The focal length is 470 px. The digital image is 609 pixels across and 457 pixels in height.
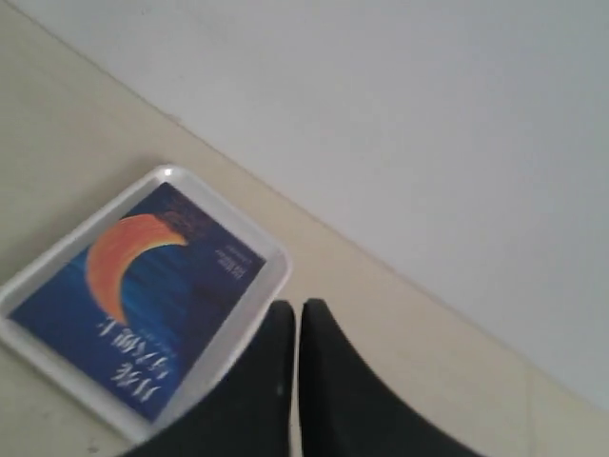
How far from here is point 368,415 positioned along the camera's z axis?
7.0 cm

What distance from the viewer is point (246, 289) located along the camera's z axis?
0.509 meters

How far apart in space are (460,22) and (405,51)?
0.053 metres

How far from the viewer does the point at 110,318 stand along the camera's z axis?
424 millimetres

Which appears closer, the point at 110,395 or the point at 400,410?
the point at 400,410

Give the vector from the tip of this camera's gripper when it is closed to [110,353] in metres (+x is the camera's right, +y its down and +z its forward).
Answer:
(-0.165, 0.093, 0.289)

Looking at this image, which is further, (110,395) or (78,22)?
(78,22)

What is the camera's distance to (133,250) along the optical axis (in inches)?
18.42

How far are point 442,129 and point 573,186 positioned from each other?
0.138 metres

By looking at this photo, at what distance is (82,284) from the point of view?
0.429m

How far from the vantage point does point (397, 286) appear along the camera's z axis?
63.4 cm

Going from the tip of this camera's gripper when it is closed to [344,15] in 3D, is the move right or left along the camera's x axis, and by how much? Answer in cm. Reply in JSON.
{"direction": "right", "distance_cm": 4.0}

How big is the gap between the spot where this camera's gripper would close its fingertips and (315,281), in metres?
0.457

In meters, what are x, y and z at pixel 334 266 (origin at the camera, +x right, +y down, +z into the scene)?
(0.041, 0.073, 0.602)

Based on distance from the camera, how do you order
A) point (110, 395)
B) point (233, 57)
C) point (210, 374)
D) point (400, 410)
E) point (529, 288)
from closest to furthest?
point (400, 410) → point (110, 395) → point (210, 374) → point (233, 57) → point (529, 288)

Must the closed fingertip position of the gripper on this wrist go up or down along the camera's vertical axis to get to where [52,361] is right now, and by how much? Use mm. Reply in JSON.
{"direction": "down", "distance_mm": 93}

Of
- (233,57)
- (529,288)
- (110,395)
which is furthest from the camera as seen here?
(529,288)

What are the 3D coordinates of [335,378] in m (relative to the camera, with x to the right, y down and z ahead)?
(0.006, 0.029, 0.081)

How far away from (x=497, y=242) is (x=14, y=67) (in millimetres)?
586

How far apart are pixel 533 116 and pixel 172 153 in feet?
1.305

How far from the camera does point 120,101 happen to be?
582mm

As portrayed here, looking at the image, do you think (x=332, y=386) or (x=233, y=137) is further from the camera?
(x=233, y=137)

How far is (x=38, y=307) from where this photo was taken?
0.403 m

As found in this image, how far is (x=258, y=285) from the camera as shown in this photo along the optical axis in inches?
20.51

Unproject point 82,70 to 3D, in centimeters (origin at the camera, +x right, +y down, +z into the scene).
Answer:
(-26.9, -16.9, 57.8)

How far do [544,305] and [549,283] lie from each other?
4.1 cm

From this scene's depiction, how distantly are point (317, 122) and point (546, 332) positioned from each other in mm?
409
